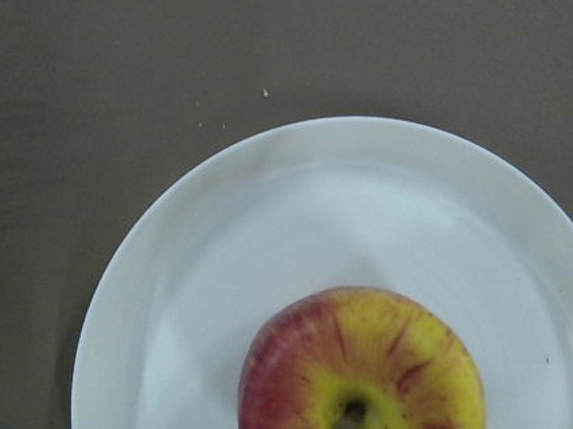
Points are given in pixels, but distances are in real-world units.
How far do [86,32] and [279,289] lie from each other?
0.116 meters

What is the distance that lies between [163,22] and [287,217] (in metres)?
0.084

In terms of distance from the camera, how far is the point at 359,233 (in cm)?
22.5

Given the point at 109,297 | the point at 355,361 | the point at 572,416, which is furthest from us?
the point at 572,416

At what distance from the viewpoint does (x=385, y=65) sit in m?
0.234

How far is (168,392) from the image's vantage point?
0.213 meters

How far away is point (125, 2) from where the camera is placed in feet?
0.743

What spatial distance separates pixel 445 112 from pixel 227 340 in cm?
11.5

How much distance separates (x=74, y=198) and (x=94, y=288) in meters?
0.033

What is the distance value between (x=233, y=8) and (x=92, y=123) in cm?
6.6

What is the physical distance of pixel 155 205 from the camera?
201mm

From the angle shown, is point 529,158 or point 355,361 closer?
point 355,361

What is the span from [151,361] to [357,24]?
0.142m

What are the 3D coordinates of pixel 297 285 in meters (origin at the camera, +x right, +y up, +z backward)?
(0.004, -0.025, -0.221)

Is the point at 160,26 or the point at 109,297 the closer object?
the point at 109,297

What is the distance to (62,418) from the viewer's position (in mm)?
213

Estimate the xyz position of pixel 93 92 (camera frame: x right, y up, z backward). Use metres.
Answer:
(-0.069, 0.044, -0.223)

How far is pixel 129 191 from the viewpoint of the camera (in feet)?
0.727

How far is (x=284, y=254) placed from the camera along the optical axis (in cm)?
22.1

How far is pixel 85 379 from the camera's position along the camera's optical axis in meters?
0.198

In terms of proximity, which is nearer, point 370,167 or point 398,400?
point 398,400

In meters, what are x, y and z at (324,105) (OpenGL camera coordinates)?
(0.014, 0.040, -0.231)

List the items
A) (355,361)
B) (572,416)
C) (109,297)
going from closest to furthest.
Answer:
(355,361)
(109,297)
(572,416)
